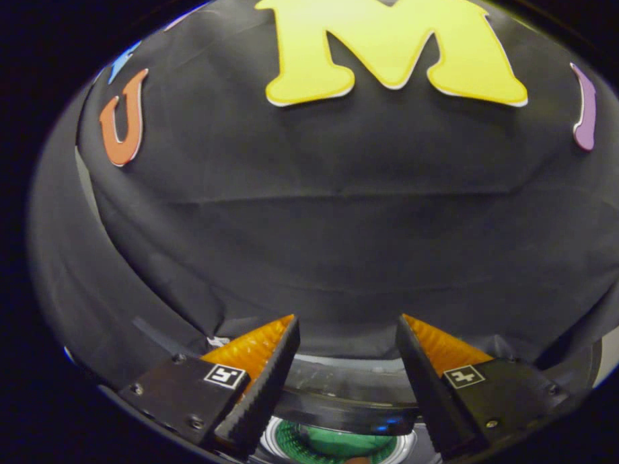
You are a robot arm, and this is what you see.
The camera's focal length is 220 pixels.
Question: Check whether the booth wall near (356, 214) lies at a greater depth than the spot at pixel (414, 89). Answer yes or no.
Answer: Yes

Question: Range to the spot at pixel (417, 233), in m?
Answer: ~0.337 m

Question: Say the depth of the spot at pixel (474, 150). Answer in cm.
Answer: ~21.8 cm

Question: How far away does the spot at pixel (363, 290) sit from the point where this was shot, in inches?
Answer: ~18.1 in

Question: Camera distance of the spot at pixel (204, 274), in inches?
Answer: ~25.3 in

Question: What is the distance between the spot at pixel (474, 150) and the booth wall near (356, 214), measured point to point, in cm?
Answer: ~22.2 cm

